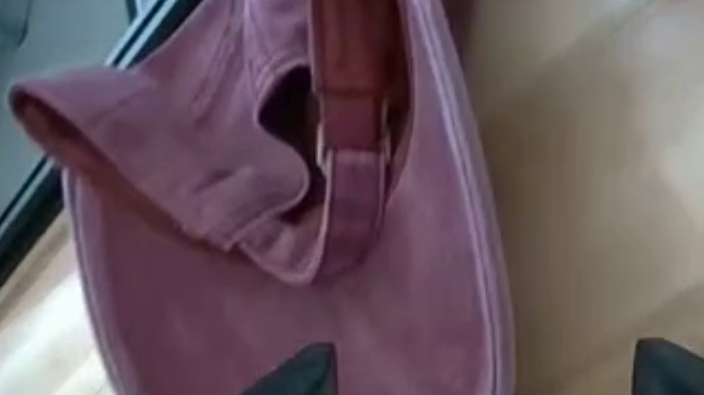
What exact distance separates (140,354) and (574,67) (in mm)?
157

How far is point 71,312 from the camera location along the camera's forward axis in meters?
0.378

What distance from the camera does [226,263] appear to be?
9.38 inches

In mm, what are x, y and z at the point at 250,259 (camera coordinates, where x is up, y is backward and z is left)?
(-20, -235, 32)

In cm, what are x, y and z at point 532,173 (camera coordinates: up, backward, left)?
(0.7, -19.3, -4.9)

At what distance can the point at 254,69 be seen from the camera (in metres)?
0.240

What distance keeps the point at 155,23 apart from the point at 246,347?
0.178 metres

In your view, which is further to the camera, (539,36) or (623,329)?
(539,36)

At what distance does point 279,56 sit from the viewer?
0.232 metres

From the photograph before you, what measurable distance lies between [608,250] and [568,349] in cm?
2.6

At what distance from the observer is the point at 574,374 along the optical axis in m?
0.169

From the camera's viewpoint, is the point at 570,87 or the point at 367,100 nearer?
the point at 570,87

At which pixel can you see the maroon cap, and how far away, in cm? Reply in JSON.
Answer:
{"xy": [307, 195], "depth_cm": 24.0}

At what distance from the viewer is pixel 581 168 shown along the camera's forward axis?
18.2 cm

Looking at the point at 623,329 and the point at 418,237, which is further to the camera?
the point at 418,237

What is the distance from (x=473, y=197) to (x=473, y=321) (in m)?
0.037

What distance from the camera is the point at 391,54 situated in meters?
0.220

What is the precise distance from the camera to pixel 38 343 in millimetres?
401
